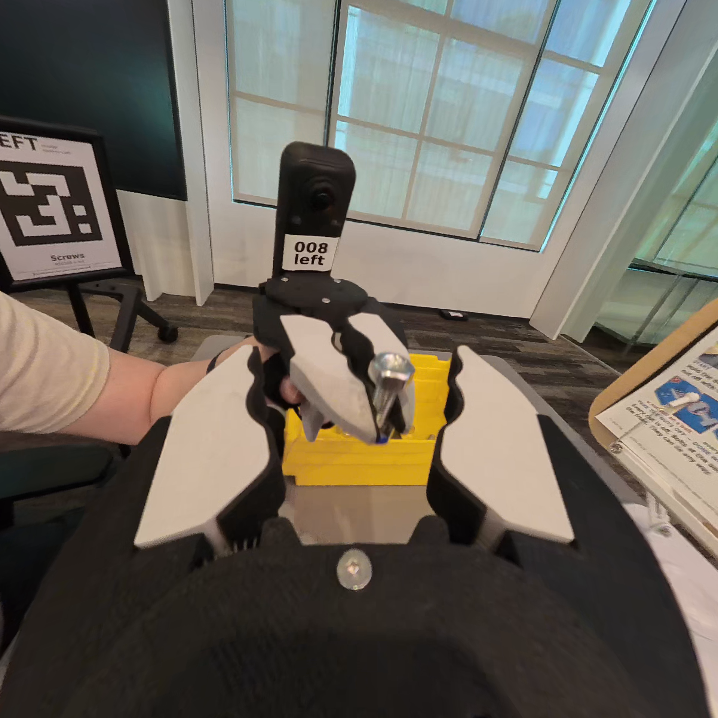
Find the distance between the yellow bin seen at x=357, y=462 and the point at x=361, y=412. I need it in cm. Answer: 27
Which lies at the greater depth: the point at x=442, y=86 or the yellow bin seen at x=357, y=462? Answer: point at x=442, y=86
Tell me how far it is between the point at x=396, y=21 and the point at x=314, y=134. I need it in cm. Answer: 88
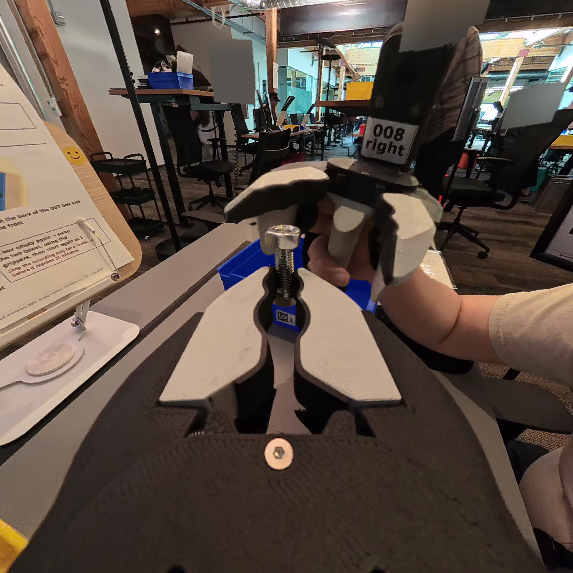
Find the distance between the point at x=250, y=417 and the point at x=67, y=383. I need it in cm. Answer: 29
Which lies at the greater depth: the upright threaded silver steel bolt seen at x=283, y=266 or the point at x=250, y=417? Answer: point at x=250, y=417
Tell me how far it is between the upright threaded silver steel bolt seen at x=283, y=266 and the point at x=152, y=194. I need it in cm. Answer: 268
